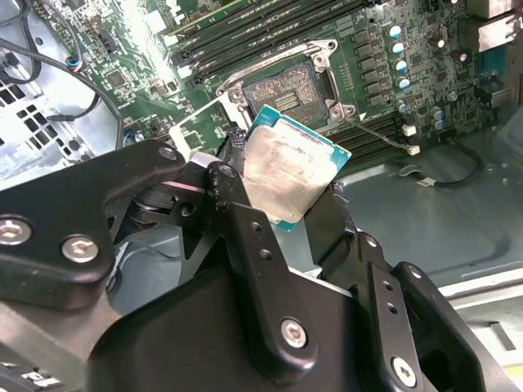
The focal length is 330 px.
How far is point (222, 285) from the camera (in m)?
0.073
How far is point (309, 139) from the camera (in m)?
0.137
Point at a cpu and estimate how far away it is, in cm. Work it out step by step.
Position in the image: (290, 175)
Endpoints: (244, 147), (321, 193)
Size in pixels = √((321 − 244)² + (193 − 147)²) = 90 px
Real size ≈ 4.2 cm
Distance = focal length × real size / size in pixels = 330 × 4.2 / 90 = 15.4 cm
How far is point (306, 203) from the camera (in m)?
0.153
